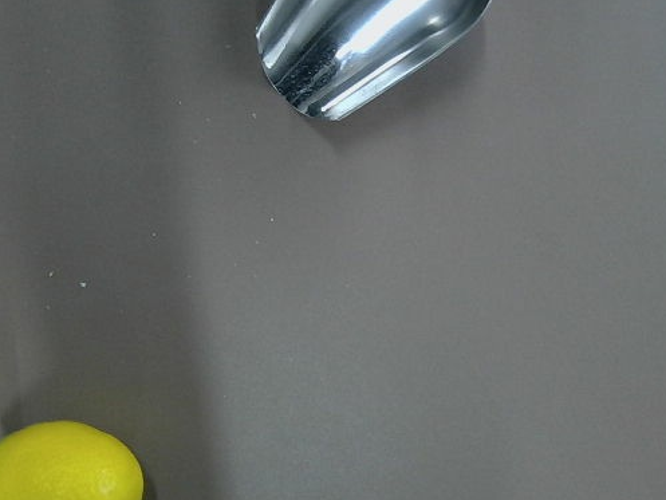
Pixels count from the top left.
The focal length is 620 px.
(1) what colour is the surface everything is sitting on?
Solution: Brownish grey
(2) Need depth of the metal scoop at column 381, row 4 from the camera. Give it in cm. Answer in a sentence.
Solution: Relative to the camera, the metal scoop at column 381, row 4 sits at a depth of 33.7 cm.
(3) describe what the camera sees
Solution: A shiny metal scoop is partly in view at the top and a yellow lemon-like object sits at the bottom left, on a plain grey surface with a few tiny specks.
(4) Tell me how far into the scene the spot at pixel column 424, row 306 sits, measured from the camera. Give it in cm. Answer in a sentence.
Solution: Seen from the camera, the spot at pixel column 424, row 306 lies at a depth of 38.2 cm.
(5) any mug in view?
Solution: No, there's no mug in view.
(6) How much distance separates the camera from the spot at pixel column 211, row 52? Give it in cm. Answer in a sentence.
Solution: Seen from the camera, the spot at pixel column 211, row 52 lies at a depth of 36.1 cm.
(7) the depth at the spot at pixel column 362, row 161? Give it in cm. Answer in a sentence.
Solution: The camera sees the spot at pixel column 362, row 161 at a depth of 37.1 cm.
